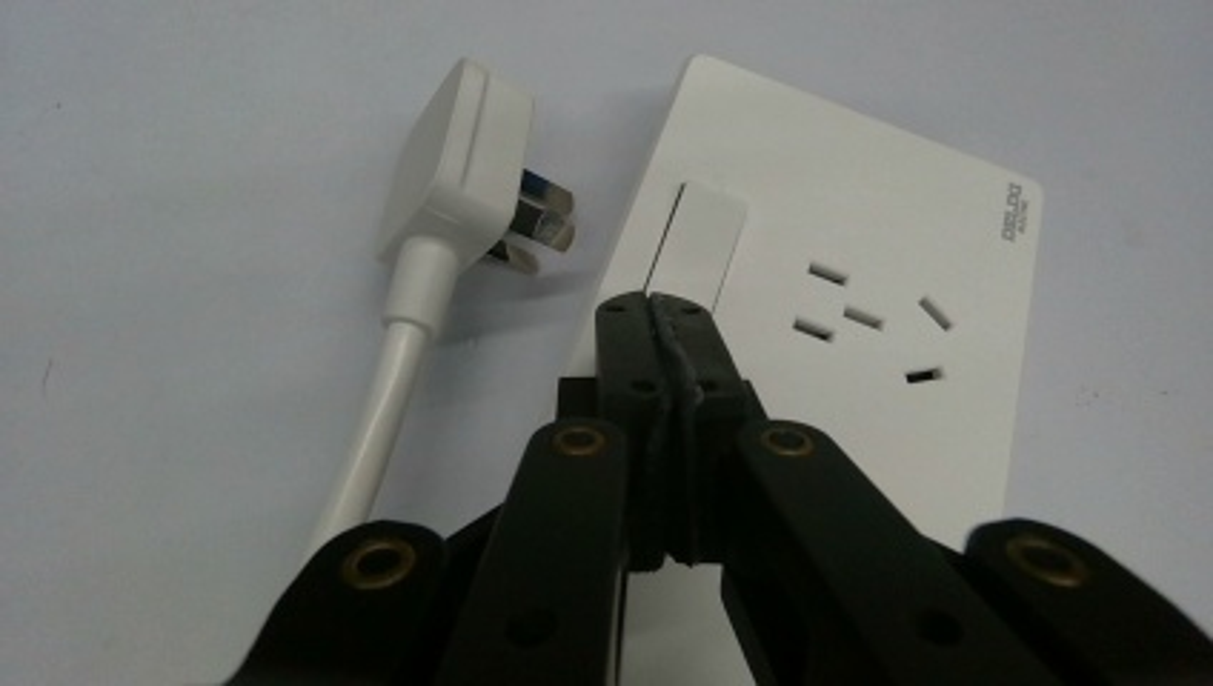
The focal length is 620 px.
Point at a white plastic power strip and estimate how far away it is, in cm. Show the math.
Location: (828, 227)
Endpoints: (627, 223), (1020, 373)
Apparent size = √((1020 − 627)² + (373 − 223)²) = 421 px
True size ≈ 8.3 cm
Depth = focal length × true size / apparent size = 620 × 8.3 / 421 = 12.2 cm
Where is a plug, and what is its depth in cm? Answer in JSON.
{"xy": [473, 207], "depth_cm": 10.9}
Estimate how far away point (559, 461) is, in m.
0.070
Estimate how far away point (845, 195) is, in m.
0.130
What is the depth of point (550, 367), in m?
0.138
